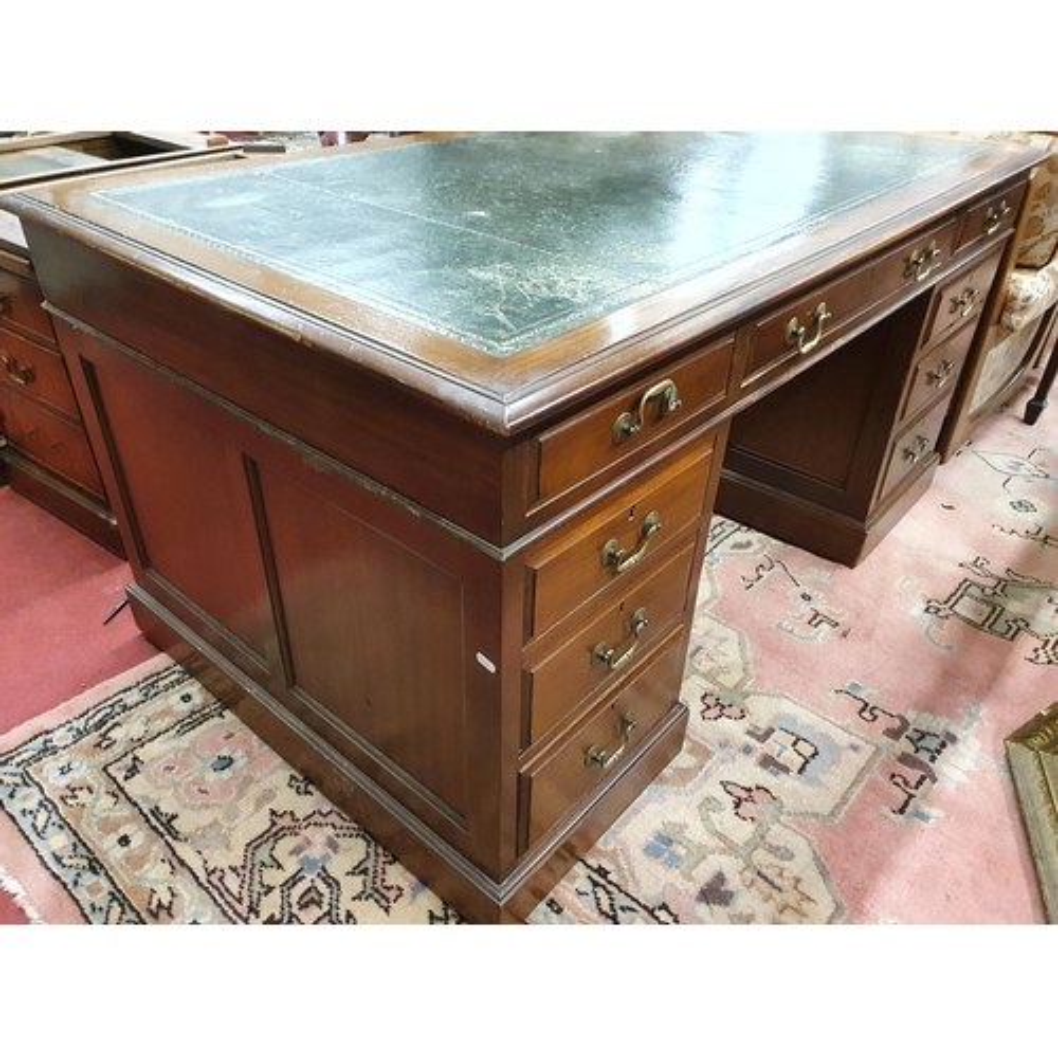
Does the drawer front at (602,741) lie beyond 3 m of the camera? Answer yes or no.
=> No
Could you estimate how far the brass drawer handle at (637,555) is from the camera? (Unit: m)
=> Around 1.491 m
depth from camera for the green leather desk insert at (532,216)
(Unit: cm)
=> Around 164.8 cm
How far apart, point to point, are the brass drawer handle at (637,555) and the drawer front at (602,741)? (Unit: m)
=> Around 0.332 m
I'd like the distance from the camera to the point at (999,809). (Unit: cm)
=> Around 188.6 cm
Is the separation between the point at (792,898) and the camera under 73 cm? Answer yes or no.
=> No
